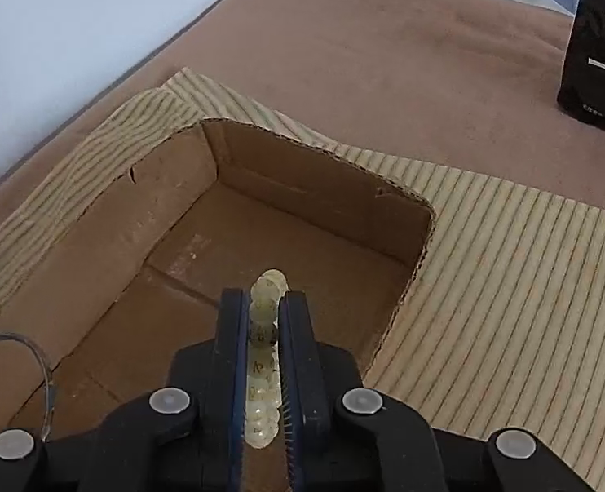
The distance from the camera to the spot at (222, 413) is 7.9 centimeters.
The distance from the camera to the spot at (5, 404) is 25.1 centimeters.
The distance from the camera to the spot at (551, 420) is 23.9 centimeters.
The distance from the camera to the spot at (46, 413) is 26.2 centimeters.
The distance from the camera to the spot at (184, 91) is 42.0 centimeters.
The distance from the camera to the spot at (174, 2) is 48.4 centimeters.
